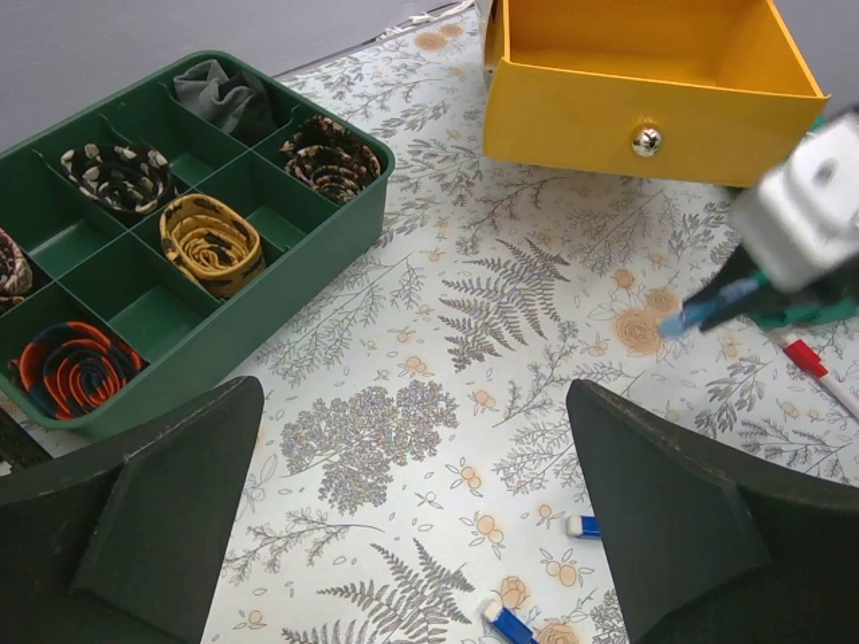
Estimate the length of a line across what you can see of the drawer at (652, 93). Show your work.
Real size ~ 22.3 cm
Opposite edges: (490, 93), (822, 93)
Size in the image = 822 - 490 = 332 px
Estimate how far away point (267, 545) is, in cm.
34.1
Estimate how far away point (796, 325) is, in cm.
46.0
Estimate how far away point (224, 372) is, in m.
0.394
